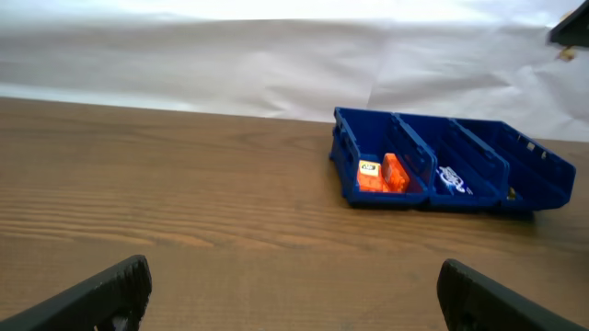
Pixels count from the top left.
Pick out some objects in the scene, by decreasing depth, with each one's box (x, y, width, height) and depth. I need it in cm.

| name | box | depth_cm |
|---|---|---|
| blue snack package | [436, 166, 37, 30] | 41.6 |
| orange box | [357, 160, 29, 32] | 40.7 |
| orange box | [382, 154, 28, 39] | 39.0 |
| blue plastic storage bin | [330, 108, 245, 102] | 37.6 |

